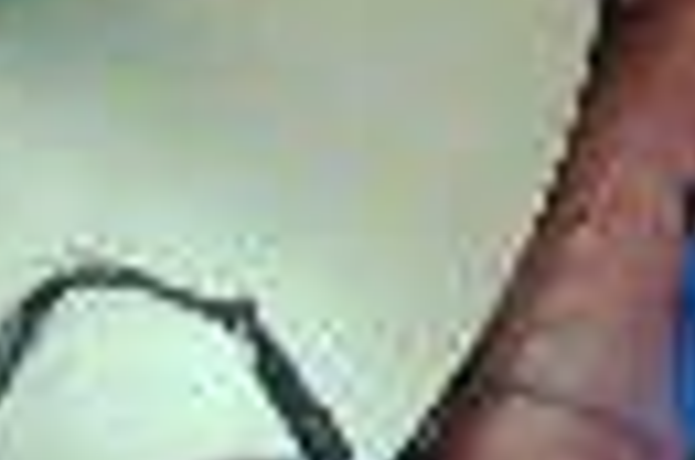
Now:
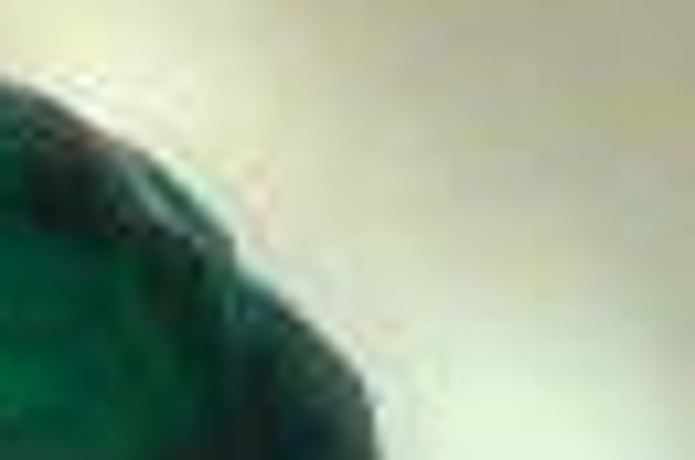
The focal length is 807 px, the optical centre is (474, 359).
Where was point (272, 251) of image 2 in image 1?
out of view
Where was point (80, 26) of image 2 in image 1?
out of view
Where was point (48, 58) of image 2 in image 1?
out of view
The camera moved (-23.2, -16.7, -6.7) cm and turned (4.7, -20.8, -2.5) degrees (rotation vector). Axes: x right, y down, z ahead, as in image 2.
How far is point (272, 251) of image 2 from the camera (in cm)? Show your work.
In image 1: out of view, so can't triangulate
Estimated depth: about 30.0 cm
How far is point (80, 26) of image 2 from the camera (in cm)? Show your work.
In image 1: out of view, so can't triangulate
Estimated depth: about 27.0 cm
